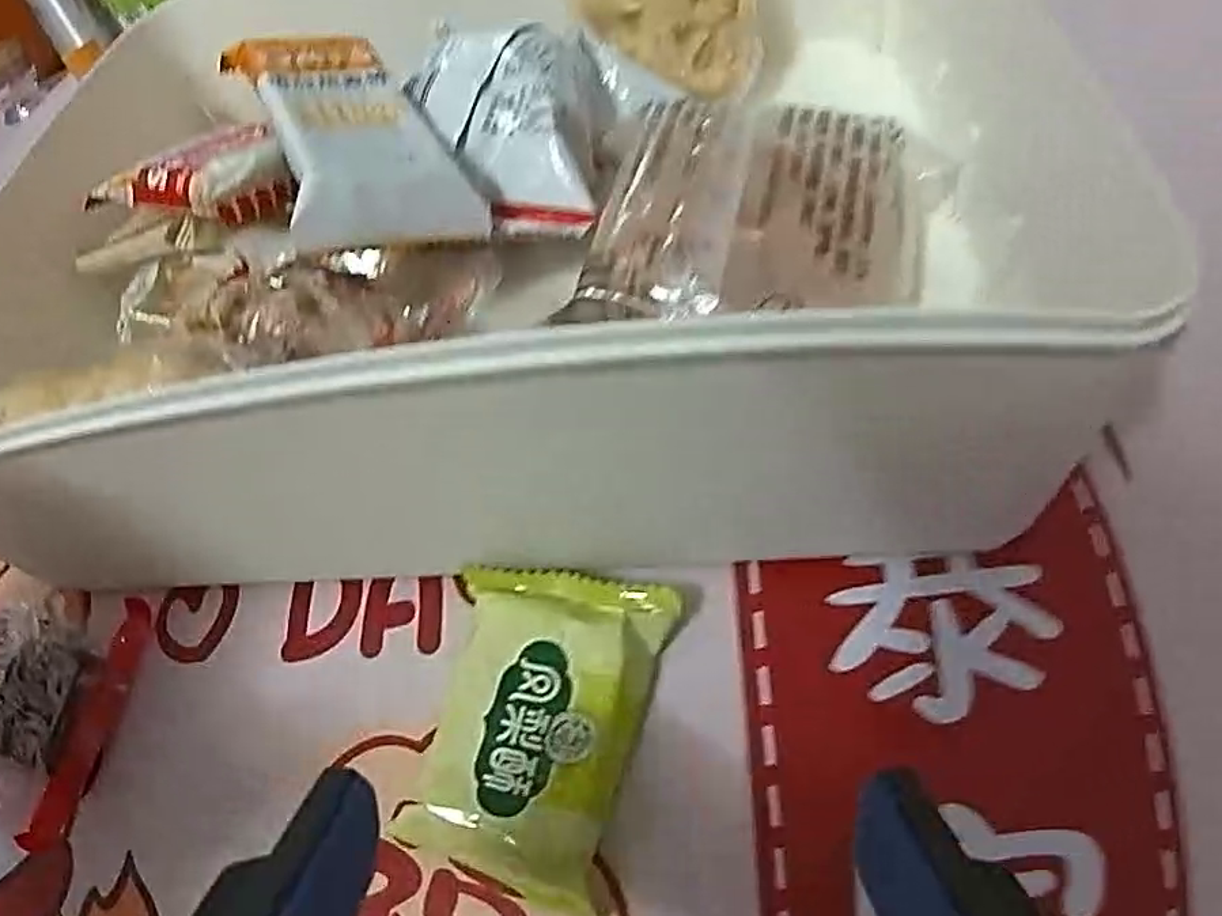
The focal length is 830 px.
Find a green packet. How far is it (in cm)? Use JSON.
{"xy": [518, 780], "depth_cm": 16.1}
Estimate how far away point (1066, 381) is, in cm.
11.4
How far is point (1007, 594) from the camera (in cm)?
17.5
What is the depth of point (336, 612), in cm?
20.5
